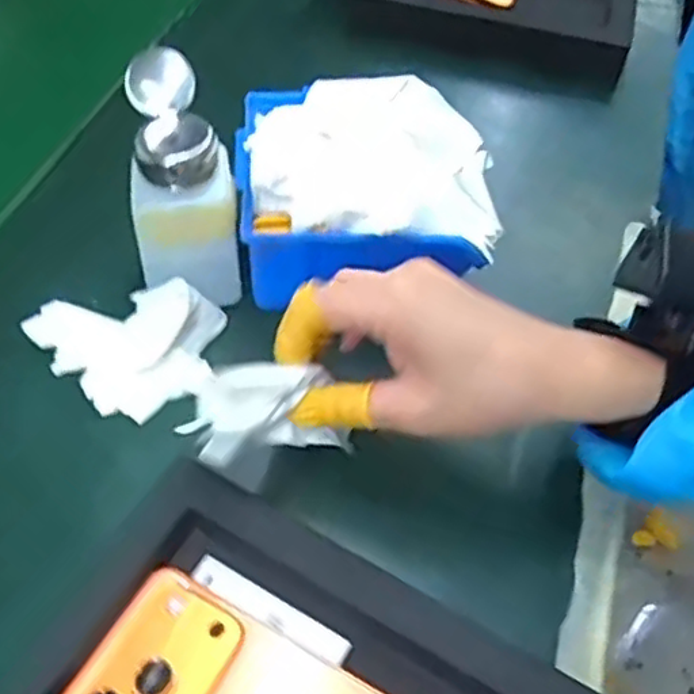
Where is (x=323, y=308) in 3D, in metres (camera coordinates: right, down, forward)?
(-0.010, -0.016, 0.340)

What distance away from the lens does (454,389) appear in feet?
1.087

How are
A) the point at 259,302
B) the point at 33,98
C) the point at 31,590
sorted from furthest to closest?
the point at 33,98 > the point at 259,302 > the point at 31,590

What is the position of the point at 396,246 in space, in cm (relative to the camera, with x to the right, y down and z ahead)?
(2.5, -5.2, 41.0)

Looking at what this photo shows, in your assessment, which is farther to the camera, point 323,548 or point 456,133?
point 456,133

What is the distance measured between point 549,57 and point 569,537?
0.370 m

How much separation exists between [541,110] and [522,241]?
0.098 m

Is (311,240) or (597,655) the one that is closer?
(597,655)

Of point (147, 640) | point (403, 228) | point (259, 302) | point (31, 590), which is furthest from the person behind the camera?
point (259, 302)

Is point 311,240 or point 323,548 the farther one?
point 311,240

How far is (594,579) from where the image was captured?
37.6 centimetres

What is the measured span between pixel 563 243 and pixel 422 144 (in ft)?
0.657

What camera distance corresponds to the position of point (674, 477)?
0.324m

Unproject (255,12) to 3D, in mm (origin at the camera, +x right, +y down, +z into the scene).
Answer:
(-72, -261, 618)

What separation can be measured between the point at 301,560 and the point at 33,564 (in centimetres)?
12.7

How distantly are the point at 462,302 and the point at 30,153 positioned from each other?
63.0 centimetres

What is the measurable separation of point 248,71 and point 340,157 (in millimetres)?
226

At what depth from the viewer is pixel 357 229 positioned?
405 millimetres

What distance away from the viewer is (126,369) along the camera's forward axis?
0.422 m

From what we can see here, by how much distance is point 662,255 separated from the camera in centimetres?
32.8

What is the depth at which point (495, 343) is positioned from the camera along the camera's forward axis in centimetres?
33.2

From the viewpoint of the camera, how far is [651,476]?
12.89 inches

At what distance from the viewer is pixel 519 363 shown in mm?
330
